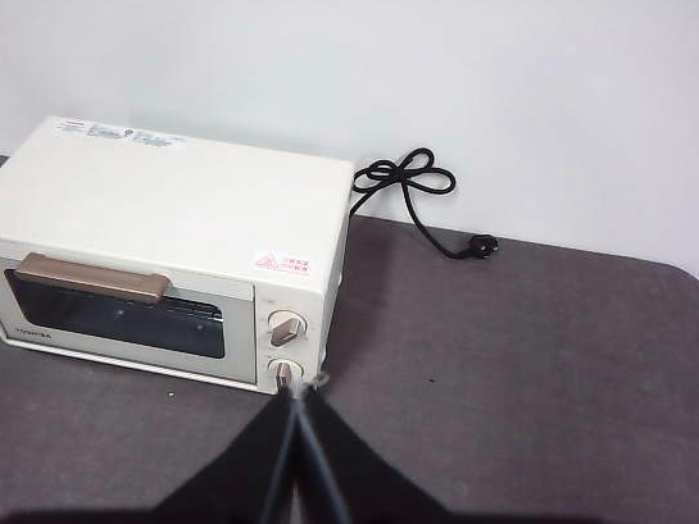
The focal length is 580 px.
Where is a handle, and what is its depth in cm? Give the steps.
Position in the image: (141, 287)
Opposite edges: (18, 265), (165, 290)
Size in pixels = sqrt((165 - 18)**2 + (290 - 265)**2) = 149 px
Actual size ~ 13.8 cm
Depth = focal length * actual size / size in pixels = 580 * 13.8 / 149 = 53.7 cm
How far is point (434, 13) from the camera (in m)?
0.679
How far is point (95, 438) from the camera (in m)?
0.618
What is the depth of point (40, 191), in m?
0.585
